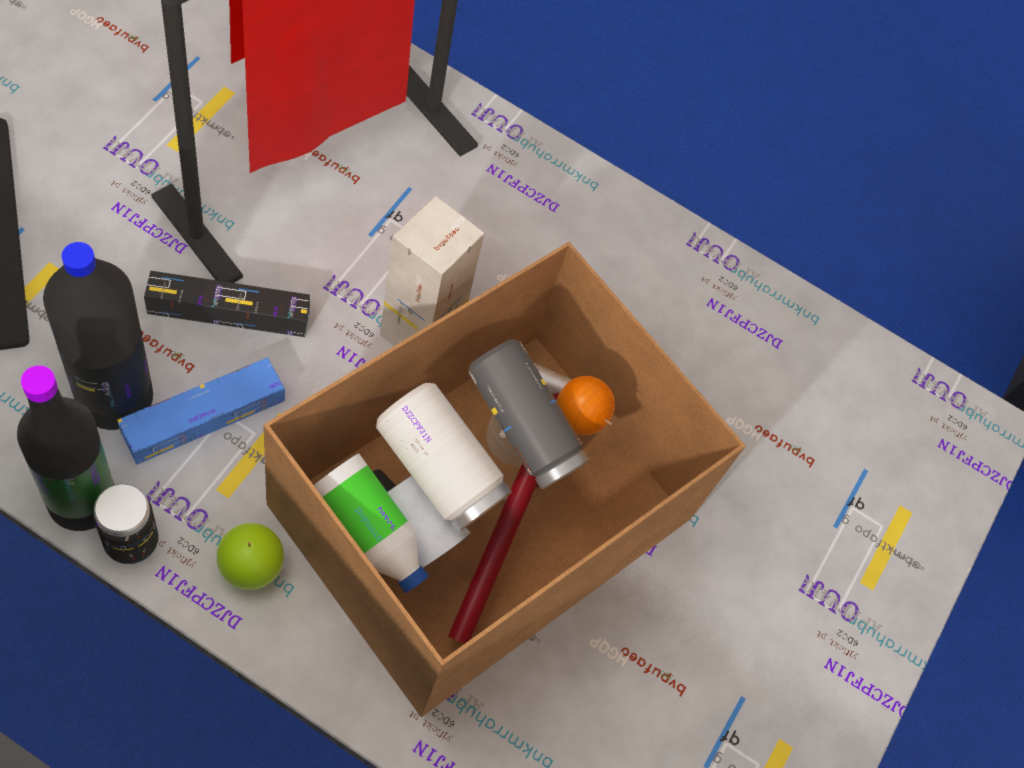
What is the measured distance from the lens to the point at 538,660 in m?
1.499

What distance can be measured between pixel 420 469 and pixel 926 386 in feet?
2.411

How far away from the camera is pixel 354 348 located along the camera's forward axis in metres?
1.638

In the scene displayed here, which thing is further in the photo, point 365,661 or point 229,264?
point 229,264

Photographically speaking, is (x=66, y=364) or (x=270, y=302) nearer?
(x=66, y=364)

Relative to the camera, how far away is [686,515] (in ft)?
5.080

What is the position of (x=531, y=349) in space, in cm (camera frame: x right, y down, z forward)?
(2.4, -4.3, 167.1)

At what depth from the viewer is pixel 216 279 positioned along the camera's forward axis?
1.643 m

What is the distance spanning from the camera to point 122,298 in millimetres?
1348

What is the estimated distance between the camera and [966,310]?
9.290 feet

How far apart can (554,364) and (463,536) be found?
33.4 centimetres

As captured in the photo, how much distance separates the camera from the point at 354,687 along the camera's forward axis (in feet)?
4.775

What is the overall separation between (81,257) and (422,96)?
0.654 meters

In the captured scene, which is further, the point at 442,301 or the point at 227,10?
the point at 227,10

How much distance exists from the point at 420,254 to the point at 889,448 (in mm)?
662

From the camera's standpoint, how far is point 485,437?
1608 millimetres

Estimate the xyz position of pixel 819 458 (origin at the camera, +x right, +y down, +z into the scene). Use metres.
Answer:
(0.383, 0.093, 1.667)
